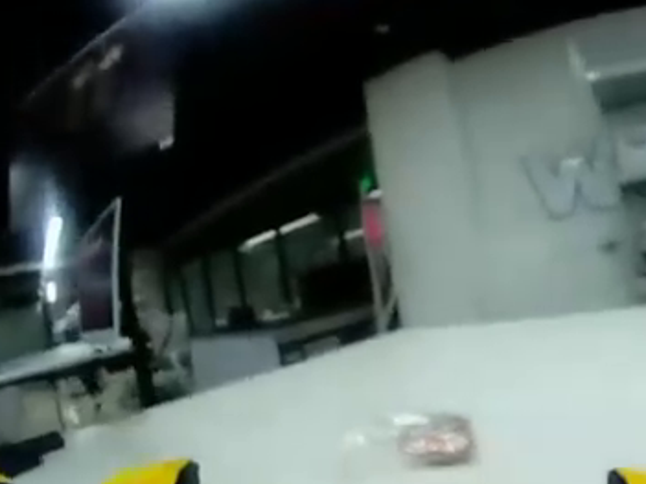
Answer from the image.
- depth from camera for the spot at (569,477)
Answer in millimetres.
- Its depth is about 200 mm.
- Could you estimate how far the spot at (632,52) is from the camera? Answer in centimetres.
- Its depth is about 185.3 cm.
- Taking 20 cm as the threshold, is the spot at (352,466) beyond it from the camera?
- yep
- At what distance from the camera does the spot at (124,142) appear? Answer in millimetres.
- Maybe 664 mm.
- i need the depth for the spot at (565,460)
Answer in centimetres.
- The camera is 22.4 cm from the spot at (565,460).
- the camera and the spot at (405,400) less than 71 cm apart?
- yep
